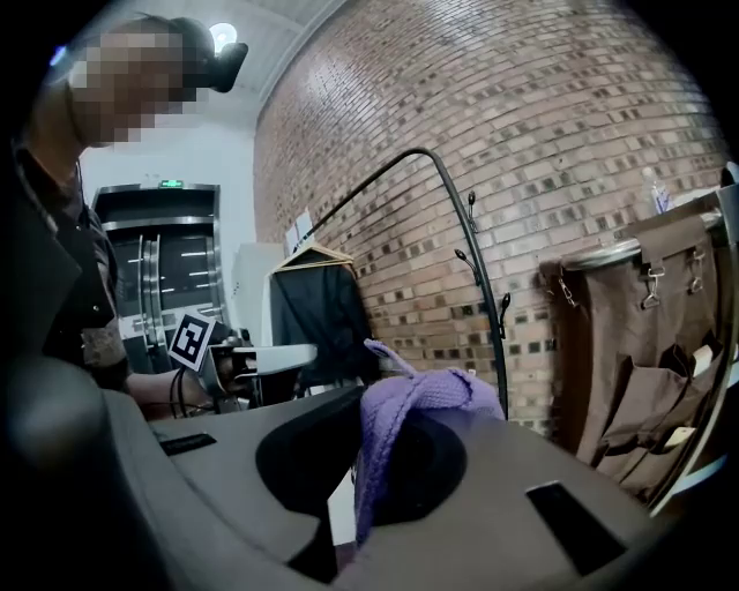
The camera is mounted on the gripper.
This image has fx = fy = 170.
can see the coat rack	Yes.
camera range to pixel 508,223	50.9 centimetres.
depth at pixel 307,316	86.1 centimetres.
